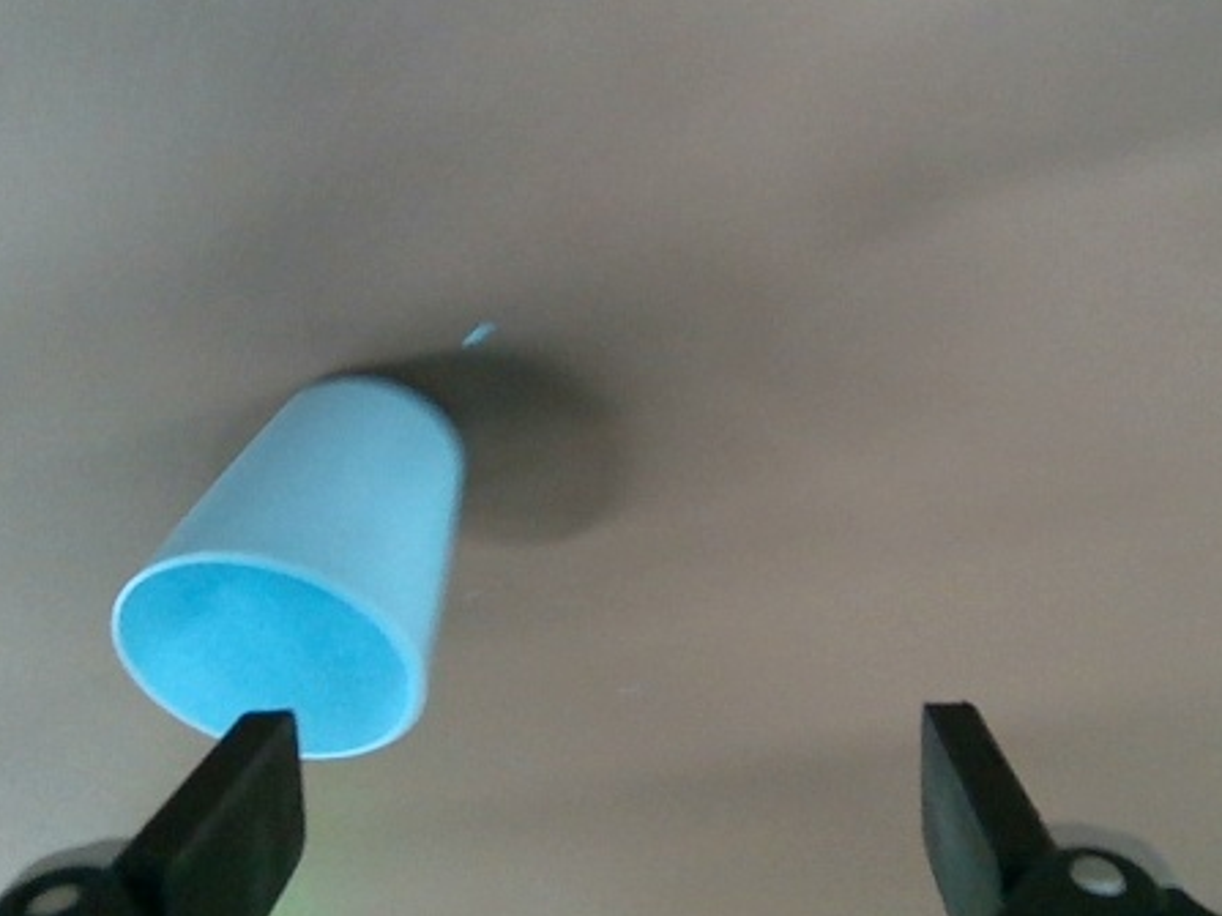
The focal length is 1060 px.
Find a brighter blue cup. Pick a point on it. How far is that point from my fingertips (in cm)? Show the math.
Where the fingertips would meet: at (617, 720), depth: about 16.4 cm
Brighter blue cup: at (318, 638), depth: about 27.8 cm
Ahead = object depth - fingertip depth = 27.8 - 16.4 = 11.4 cm
Right of the fingertips: about -8.7 cm
Down from the fingertips: about 2.0 cm
Distance = sqrt(ahead^2 + right^2 + down^2) = sqrt(11.4^2 + (-8.7)^2 + 2.0^2) = 14.5 cm
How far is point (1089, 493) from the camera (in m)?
0.309
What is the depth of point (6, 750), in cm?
41.6
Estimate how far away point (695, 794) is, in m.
0.406
